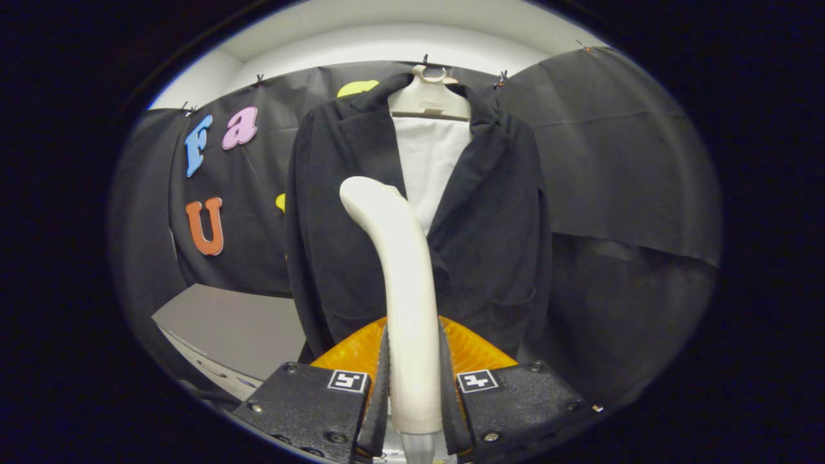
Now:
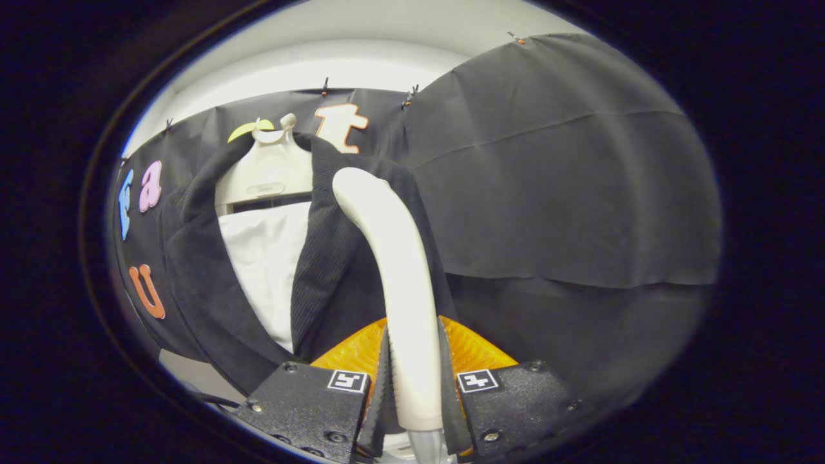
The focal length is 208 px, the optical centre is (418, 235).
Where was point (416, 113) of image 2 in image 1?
[509, 93]
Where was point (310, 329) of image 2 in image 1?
[454, 216]
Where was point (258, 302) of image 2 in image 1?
[411, 186]
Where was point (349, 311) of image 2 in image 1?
[489, 207]
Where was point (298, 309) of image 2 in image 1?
[453, 193]
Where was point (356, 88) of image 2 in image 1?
[453, 66]
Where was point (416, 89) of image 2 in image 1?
[505, 74]
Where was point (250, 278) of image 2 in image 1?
[409, 165]
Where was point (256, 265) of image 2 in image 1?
[419, 156]
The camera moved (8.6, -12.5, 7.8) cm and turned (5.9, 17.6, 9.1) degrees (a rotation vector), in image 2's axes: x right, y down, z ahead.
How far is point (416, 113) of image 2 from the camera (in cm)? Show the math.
In image 1: (509, 93)
Lens distortion: too large to triangulate
Estimated depth: about 70.5 cm
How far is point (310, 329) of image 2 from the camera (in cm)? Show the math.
In image 1: (454, 216)
Lens distortion: too large to triangulate
Estimated depth: about 19.1 cm
